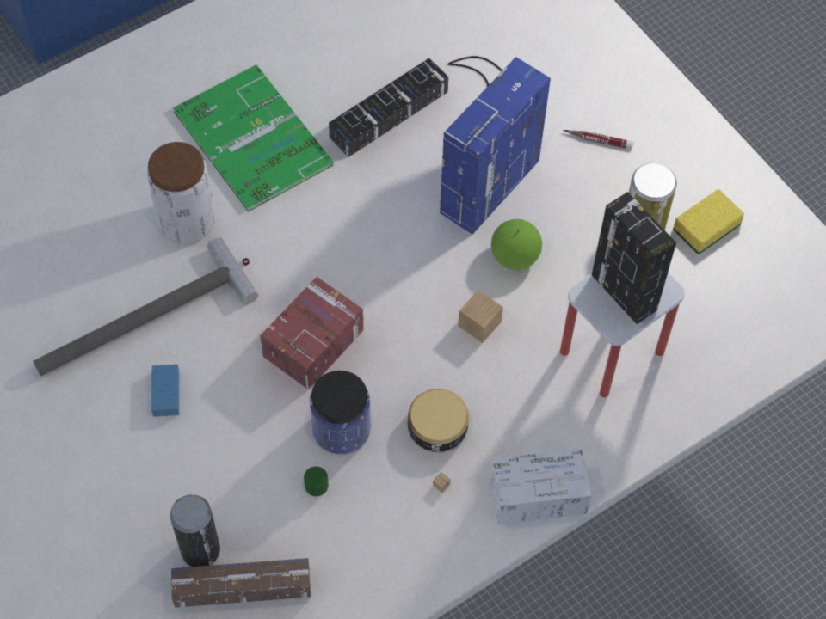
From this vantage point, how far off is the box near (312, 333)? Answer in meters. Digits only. 2.31
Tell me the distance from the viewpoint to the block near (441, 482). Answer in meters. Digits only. 2.25
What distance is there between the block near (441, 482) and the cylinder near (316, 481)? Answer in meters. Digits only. 0.17
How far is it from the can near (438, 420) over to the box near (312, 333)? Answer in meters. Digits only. 0.22
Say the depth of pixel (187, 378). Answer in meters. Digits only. 2.35
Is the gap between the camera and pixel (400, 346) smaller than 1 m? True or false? false
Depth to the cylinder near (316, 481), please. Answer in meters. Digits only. 2.24
